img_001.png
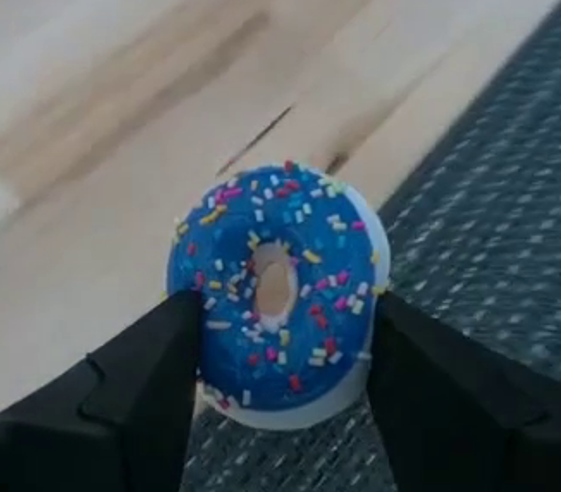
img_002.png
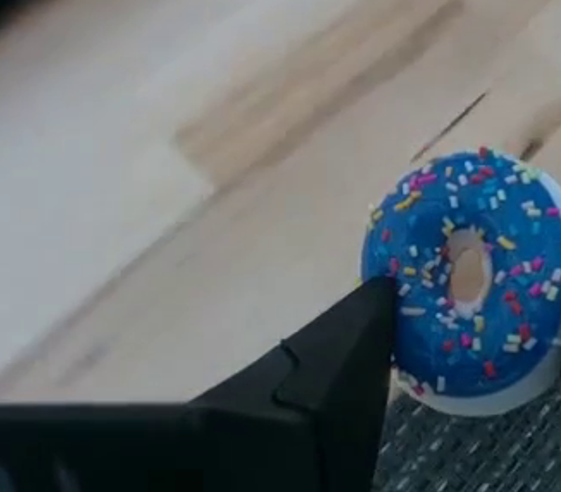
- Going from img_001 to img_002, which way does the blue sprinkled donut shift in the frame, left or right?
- right
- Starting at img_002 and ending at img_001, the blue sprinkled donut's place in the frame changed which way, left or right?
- left
